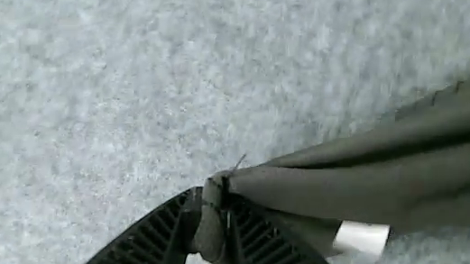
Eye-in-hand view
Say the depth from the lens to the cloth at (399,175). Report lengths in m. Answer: 0.139
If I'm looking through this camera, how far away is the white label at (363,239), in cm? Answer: 14.8
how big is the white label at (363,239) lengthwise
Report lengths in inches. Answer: 0.7
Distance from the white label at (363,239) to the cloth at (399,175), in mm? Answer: 27
